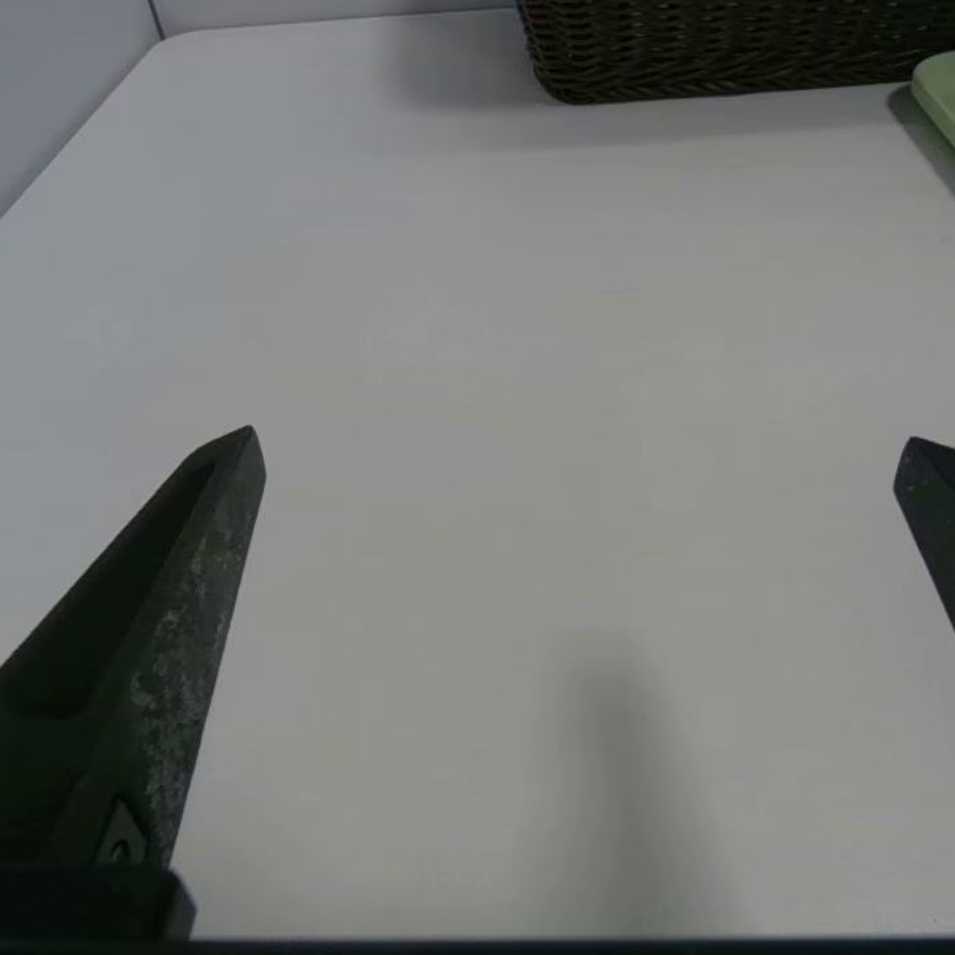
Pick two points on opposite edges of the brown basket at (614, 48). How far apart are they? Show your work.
True size: about 20.0 cm
Edge pixels: (529, 51), (945, 51)
Size in pixels = 945 - 529 = 416 px
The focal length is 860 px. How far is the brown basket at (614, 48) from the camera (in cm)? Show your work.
Depth = focal length * true size / size in pixels = 860 * 20.0 / 416 = 41.3 cm
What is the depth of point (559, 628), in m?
0.206
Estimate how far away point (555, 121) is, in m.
0.415
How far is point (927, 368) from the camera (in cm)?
26.3
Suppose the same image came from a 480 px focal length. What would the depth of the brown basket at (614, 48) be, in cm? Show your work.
Depth = focal length * true size / size in pixels = 480 * 20.0 / 416 = 23.1 cm
